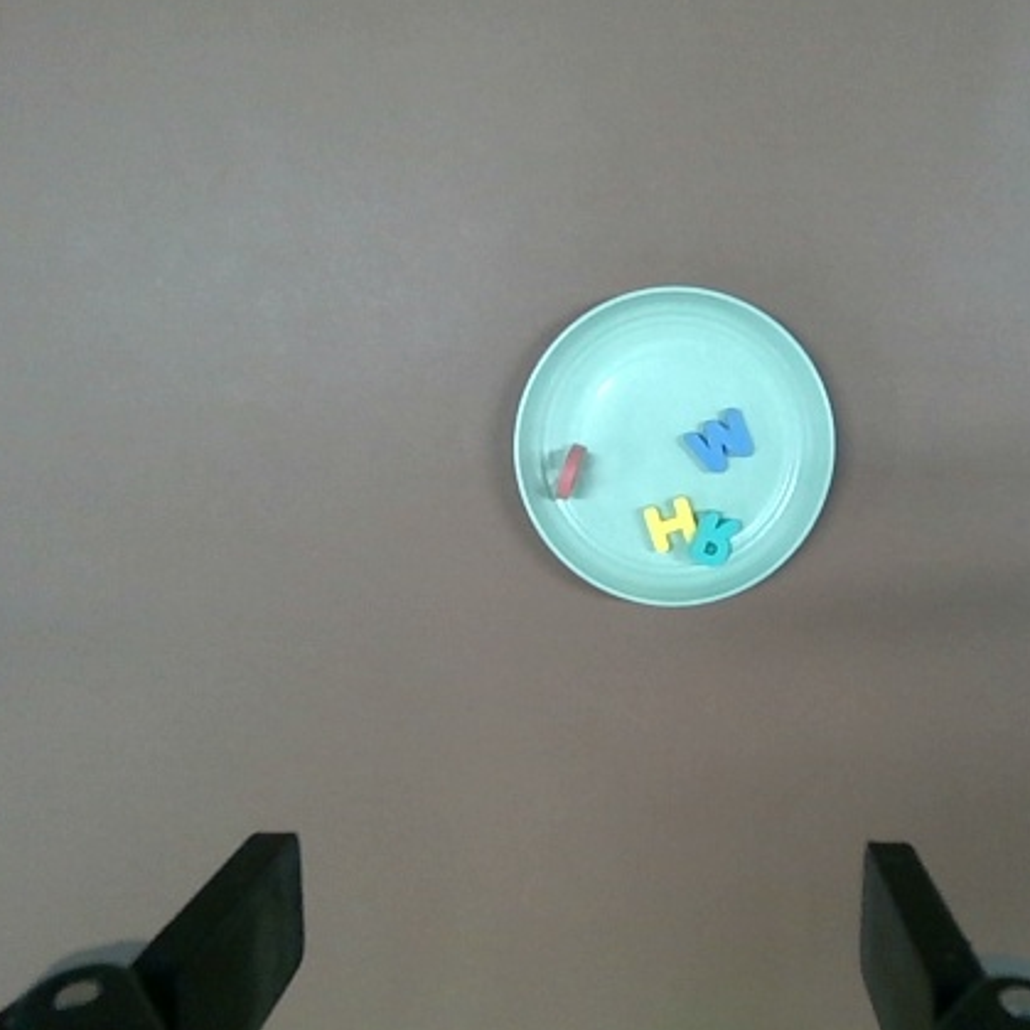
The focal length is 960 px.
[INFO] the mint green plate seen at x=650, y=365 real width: 200 millimetres
